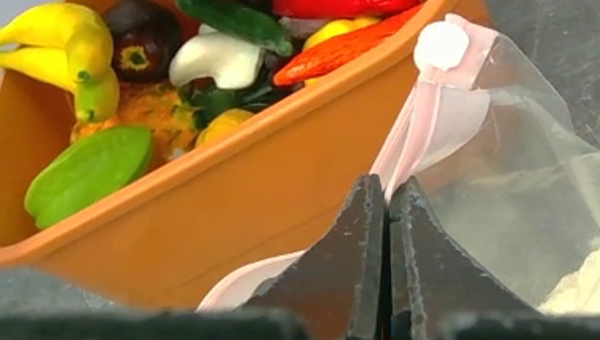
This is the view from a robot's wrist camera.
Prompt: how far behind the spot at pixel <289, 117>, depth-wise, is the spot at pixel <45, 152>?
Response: roughly 0.209 metres

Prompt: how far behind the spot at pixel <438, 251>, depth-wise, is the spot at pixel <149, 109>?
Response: roughly 0.466 metres

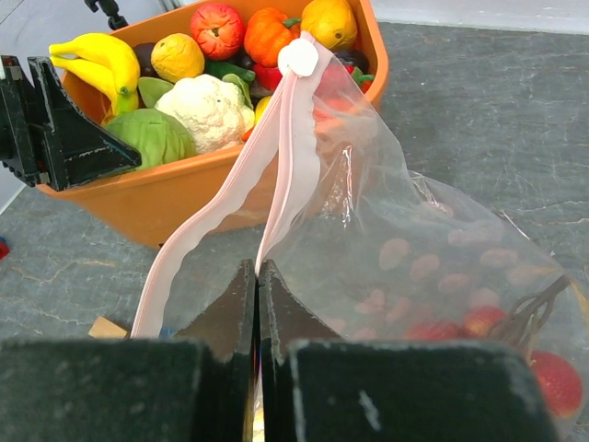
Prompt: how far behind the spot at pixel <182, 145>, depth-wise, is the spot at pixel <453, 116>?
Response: roughly 0.135 metres

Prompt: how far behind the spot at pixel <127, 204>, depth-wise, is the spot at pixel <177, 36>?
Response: roughly 0.064 metres

